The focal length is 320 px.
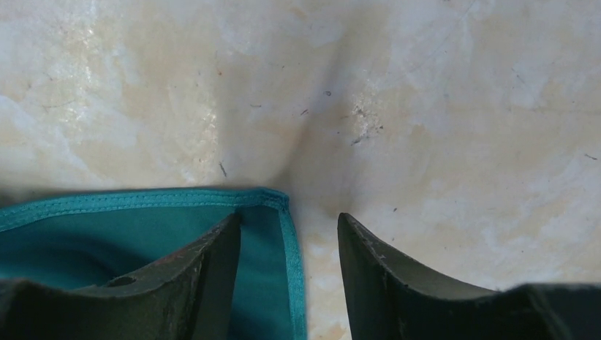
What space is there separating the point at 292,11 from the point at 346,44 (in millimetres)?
23

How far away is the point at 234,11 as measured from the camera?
0.112 m

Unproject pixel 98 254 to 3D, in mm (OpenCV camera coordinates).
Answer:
(-98, 41, 150)

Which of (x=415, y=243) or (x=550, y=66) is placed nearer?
(x=550, y=66)

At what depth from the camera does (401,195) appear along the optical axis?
0.493 ft

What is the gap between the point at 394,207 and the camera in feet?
0.502

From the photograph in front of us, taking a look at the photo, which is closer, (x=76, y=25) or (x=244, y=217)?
(x=76, y=25)

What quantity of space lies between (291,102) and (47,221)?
0.402ft

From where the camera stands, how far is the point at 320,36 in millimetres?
117

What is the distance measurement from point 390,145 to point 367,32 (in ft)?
0.155

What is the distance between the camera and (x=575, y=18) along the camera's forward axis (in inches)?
4.67

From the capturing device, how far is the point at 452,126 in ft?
0.445

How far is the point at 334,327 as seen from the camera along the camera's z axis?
0.624 feet

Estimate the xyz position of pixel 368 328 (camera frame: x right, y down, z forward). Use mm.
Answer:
(19, 45, 88)

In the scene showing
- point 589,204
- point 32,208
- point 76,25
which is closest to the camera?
point 76,25

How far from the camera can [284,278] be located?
0.555ft

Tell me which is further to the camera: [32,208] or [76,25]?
[32,208]

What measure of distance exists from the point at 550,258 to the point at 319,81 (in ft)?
0.531

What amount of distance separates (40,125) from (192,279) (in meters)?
0.105

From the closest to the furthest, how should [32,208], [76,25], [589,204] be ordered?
[76,25], [32,208], [589,204]

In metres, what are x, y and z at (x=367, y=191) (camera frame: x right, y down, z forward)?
(0.031, 0.010, 0.148)

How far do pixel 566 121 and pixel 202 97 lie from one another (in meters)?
0.155

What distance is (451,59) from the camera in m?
0.123
